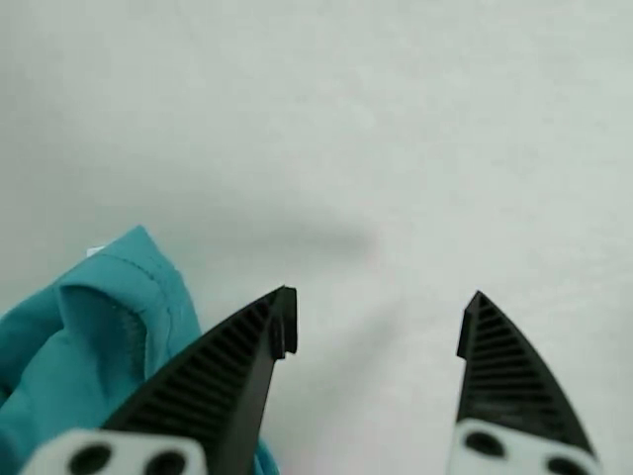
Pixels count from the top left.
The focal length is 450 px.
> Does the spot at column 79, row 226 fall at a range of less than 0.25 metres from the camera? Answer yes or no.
yes
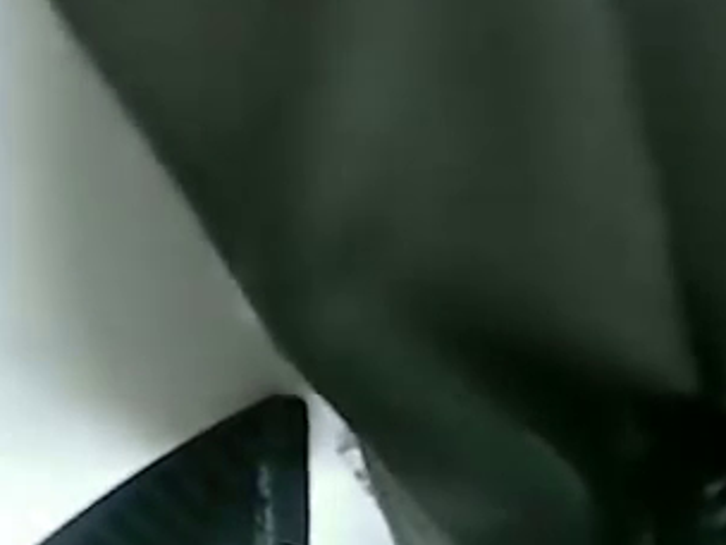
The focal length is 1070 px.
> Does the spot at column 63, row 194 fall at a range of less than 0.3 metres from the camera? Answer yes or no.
yes
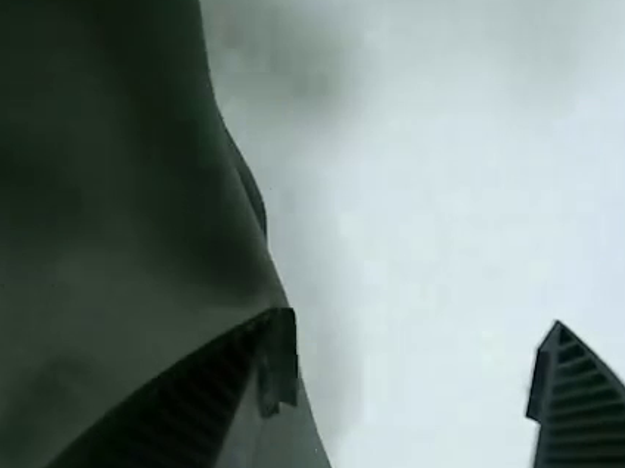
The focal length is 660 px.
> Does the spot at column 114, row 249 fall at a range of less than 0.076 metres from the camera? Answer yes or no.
no
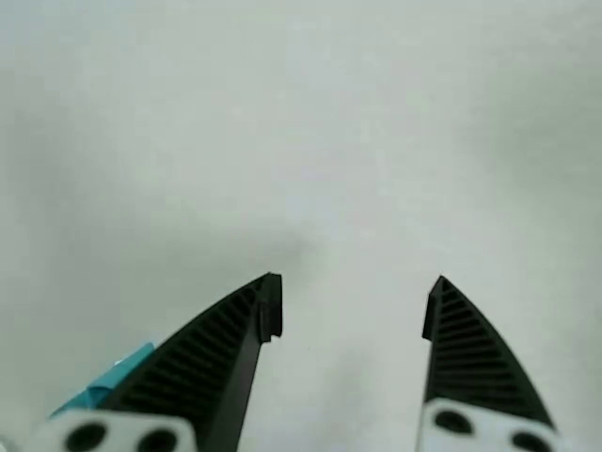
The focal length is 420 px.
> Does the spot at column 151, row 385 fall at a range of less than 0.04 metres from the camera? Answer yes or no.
no
